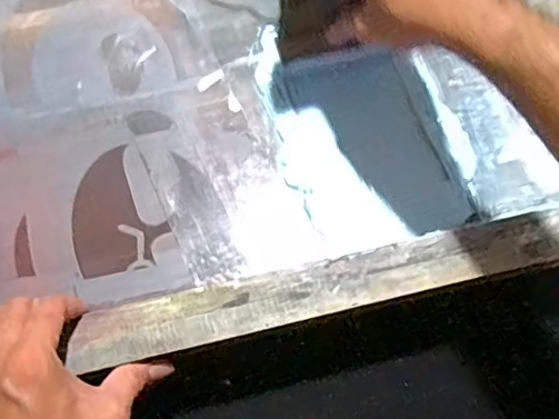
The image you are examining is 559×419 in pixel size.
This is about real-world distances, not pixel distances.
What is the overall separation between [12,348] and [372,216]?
27.2 cm

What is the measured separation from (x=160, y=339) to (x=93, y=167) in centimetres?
16.0

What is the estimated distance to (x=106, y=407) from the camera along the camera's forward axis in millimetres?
366

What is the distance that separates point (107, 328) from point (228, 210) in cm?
12.9

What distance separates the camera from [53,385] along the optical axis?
13.63 inches

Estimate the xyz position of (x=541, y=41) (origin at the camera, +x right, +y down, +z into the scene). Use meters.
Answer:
(0.140, -0.091, 0.335)

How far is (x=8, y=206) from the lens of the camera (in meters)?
0.47

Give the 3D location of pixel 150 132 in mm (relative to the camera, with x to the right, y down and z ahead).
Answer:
(-107, -64, 502)

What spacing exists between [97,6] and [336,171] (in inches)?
10.44

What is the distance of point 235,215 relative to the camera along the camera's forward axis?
0.48 m

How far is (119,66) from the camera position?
0.52 metres

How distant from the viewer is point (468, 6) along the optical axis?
1.166 ft

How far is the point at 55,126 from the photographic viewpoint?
0.50 metres

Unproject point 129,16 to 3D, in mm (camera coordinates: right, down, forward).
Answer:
(-136, -175, 541)

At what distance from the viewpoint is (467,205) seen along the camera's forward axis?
49.5 cm

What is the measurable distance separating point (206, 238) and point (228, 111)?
11.1 centimetres

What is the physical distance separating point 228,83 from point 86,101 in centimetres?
12.1

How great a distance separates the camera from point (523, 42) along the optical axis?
33.7 cm
